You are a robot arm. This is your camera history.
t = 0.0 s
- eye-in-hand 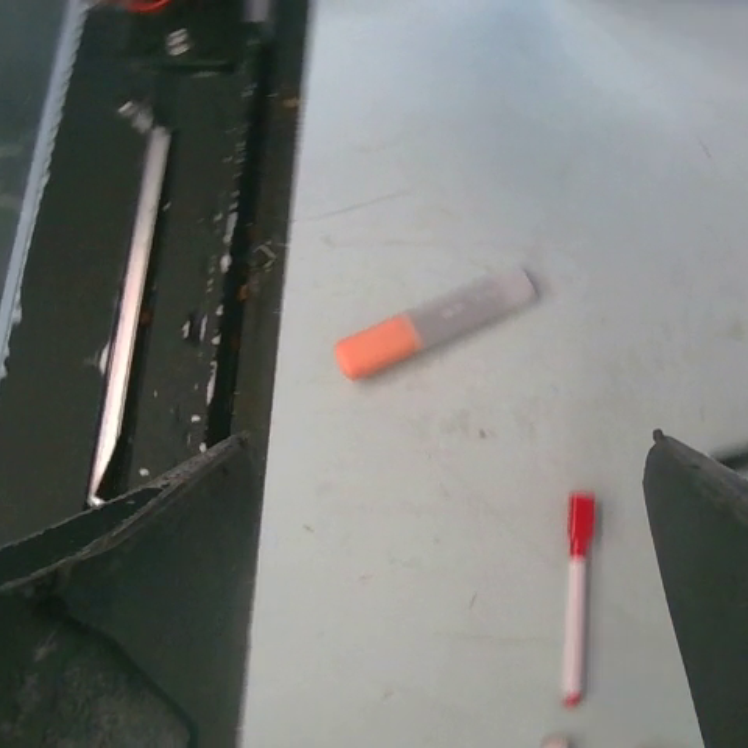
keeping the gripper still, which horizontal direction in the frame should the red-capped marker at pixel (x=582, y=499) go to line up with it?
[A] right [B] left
B
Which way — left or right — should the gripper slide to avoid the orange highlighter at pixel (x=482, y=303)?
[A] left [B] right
A
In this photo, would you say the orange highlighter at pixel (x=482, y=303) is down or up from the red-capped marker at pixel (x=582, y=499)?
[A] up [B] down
A
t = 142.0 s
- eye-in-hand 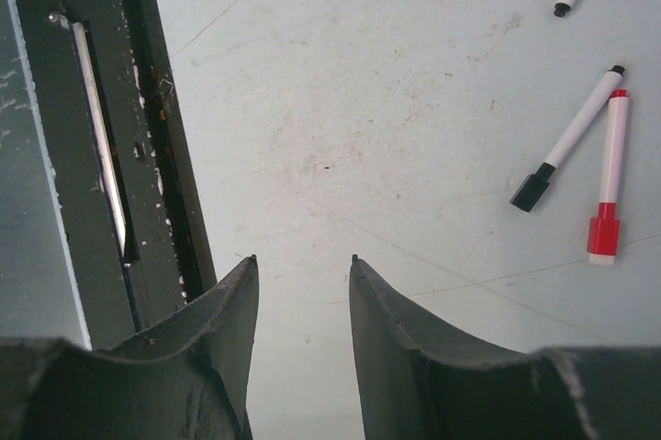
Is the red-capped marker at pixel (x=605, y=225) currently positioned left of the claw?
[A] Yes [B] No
B
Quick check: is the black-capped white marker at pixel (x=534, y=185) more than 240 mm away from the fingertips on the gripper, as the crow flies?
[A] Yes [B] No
B
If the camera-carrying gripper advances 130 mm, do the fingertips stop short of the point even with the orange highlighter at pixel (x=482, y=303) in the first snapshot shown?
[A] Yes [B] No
A
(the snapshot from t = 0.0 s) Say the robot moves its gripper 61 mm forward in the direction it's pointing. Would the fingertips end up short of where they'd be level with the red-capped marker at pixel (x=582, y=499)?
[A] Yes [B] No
A
